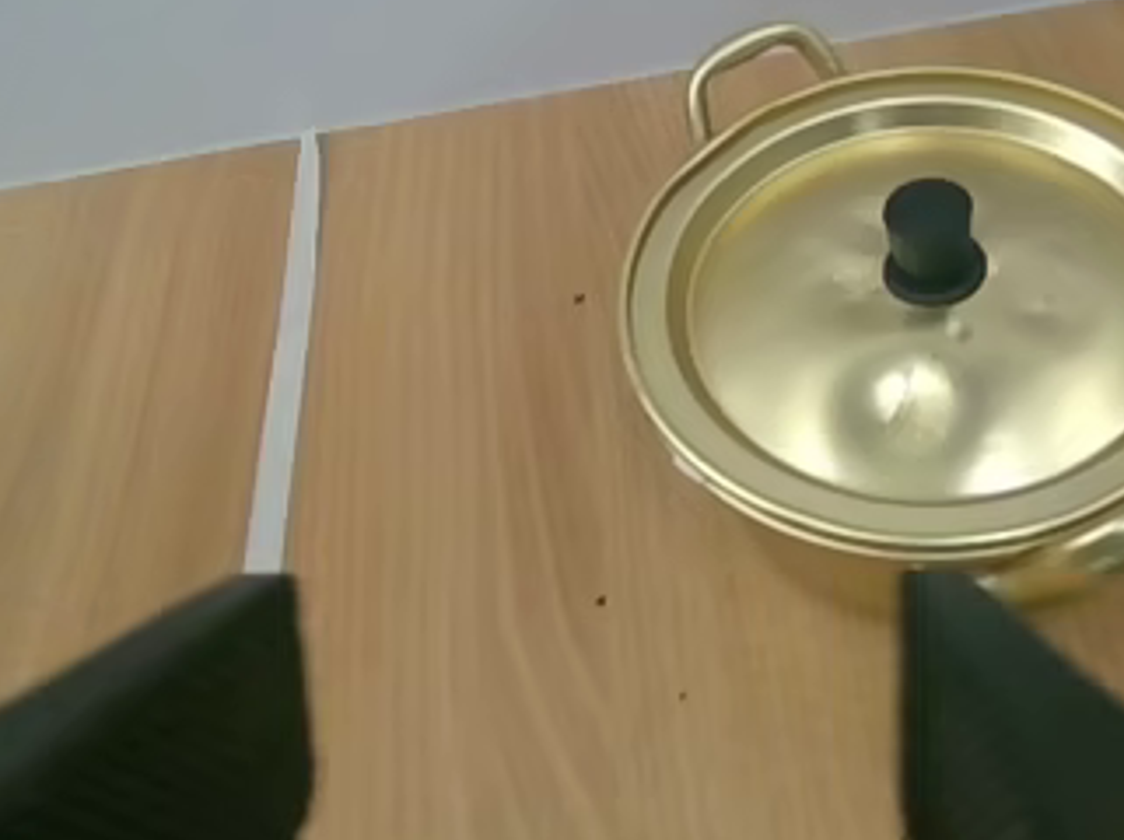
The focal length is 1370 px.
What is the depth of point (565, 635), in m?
0.394
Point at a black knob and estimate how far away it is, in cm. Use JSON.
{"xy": [929, 243], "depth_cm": 34.7}
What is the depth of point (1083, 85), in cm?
52.5
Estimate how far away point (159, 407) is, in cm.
47.0
